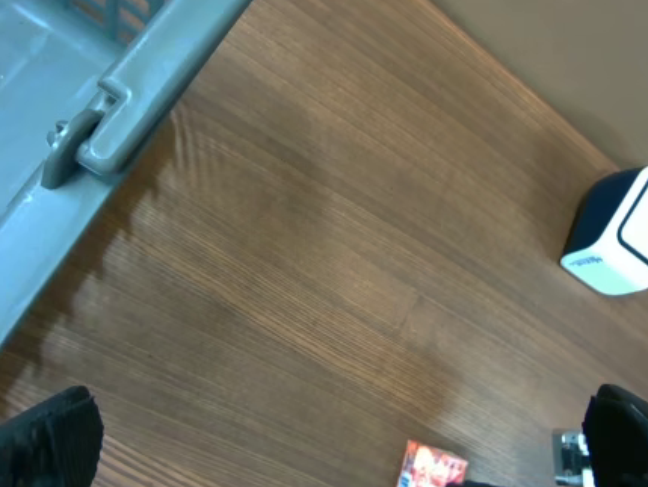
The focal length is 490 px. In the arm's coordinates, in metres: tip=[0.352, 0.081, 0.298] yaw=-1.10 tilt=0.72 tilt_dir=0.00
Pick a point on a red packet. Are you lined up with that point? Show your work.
Red packet: at (432, 469)
Spot straight below the gripper: (193, 345)
Error right in the picture ≈ 0.215 m
Error up in the picture ≈ -0.112 m
Picture right, in the arm's axes = (cos(yaw), sin(yaw)) = (cos(-1.10), sin(-1.10)) = (0.454, -0.891)
Picture up, in the arm's axes = (-sin(yaw), cos(yaw)) = (0.891, 0.454)
Move = error right × picture right + error up × picture up = 0.215 × (0.454, -0.891) + (-0.112) × (0.891, 0.454) = (-0.002, -0.242) m
New position = tip + move = (0.352, 0.081) + (-0.002, -0.242) = (0.350, -0.161) m
Distance to move = √((-0.002)² + (-0.242)²) = 0.242 m
Lined up (within 0.02 m)? 0.242 ≥ 0.02, so no
